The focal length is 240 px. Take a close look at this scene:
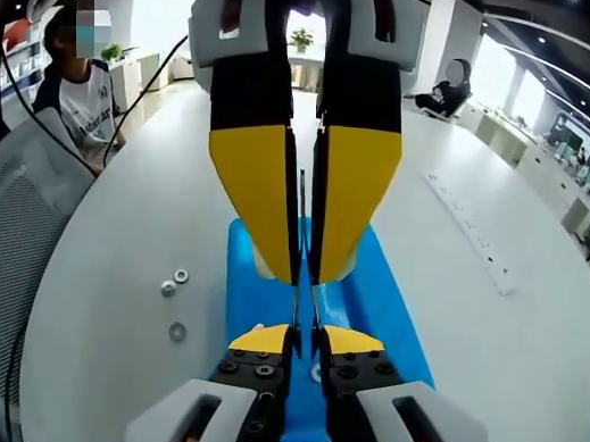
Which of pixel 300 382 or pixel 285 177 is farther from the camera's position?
pixel 300 382

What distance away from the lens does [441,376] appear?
15.2cm

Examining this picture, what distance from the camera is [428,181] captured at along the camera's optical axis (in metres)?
0.391

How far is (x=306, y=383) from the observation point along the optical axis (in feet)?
0.489

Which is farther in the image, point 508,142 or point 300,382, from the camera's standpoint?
point 508,142

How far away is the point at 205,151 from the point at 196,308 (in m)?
0.273

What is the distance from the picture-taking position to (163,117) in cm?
48.0

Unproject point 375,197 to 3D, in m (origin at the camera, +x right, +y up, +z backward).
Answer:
(0.022, 0.007, -0.063)

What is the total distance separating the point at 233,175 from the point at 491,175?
717 millimetres

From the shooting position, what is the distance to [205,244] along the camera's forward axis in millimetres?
235

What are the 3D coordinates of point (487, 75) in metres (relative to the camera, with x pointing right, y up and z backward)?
(3.241, 2.514, -2.539)

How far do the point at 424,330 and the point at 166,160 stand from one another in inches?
16.35

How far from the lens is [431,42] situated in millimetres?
2648

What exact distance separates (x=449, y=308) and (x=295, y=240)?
230 millimetres

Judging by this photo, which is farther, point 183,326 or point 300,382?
point 183,326

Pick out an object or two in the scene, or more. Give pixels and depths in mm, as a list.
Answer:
- container [387,316]: 163 mm

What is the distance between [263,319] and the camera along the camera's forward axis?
182 mm

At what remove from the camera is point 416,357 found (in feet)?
0.405
